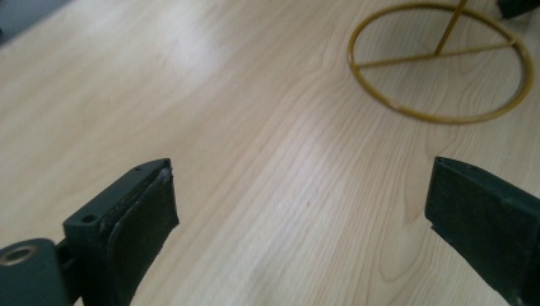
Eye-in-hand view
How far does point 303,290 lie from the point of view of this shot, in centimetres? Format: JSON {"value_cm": 18.7}
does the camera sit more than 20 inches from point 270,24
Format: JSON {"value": false}
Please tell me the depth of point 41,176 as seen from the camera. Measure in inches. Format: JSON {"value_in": 9.8}
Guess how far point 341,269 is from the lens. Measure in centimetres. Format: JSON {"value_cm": 19.0}
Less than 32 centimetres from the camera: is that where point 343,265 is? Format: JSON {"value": true}
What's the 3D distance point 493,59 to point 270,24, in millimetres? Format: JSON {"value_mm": 231}
